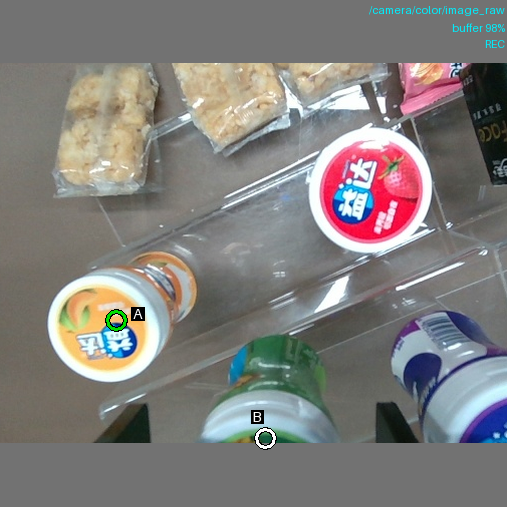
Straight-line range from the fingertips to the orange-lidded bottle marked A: 8.4 cm.
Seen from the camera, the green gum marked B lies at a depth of 12.5 cm.
